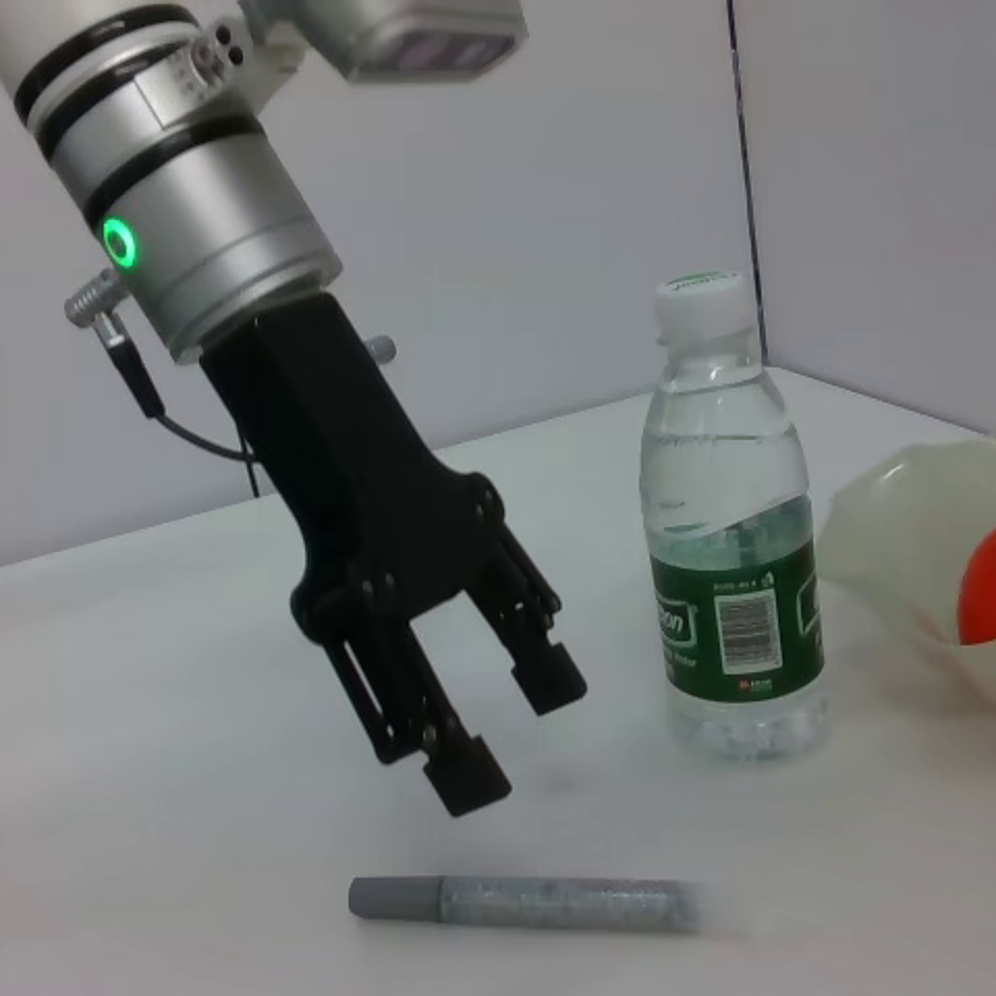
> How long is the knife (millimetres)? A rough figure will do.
Probably 114 mm.
